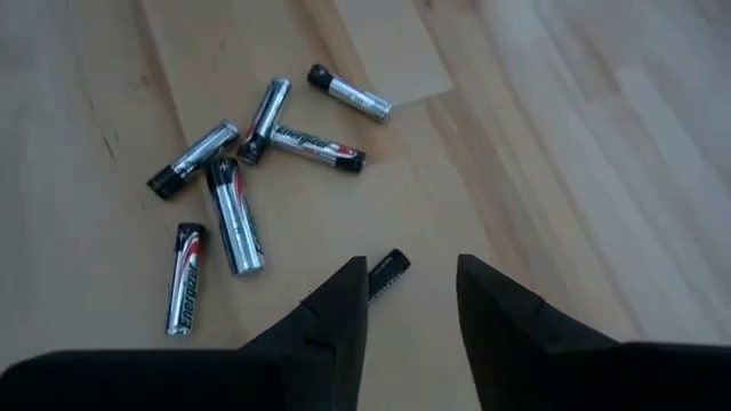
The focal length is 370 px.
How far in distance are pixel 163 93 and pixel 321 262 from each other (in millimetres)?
108

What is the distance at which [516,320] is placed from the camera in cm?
6.7

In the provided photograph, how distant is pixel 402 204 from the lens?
0.17 m

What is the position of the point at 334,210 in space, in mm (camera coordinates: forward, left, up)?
(167, 15, -1)

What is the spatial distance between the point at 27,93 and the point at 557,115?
0.836 feet

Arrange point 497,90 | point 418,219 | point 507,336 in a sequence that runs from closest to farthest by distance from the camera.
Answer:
point 507,336, point 418,219, point 497,90

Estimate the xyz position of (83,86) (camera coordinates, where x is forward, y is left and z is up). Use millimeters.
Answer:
(167, 129, 55)

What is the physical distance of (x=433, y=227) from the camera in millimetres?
171

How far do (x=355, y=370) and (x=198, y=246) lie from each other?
9.5 cm

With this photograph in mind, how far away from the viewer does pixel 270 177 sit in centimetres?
16.7

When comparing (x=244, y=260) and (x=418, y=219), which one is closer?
(x=244, y=260)

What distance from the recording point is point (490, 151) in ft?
0.61

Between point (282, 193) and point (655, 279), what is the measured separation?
0.598 feet

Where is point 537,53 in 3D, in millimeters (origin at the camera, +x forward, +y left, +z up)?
(210, -96, 88)

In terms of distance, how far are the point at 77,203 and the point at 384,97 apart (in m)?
0.14

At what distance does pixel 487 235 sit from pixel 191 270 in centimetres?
12.8

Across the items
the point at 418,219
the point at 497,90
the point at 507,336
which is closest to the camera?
the point at 507,336

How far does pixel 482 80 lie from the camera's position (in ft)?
0.65

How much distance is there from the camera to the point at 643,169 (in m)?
0.20

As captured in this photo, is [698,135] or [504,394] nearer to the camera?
[504,394]

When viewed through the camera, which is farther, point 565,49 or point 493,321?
point 565,49

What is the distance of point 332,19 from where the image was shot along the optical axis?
0.647 feet

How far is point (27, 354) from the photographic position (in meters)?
0.14
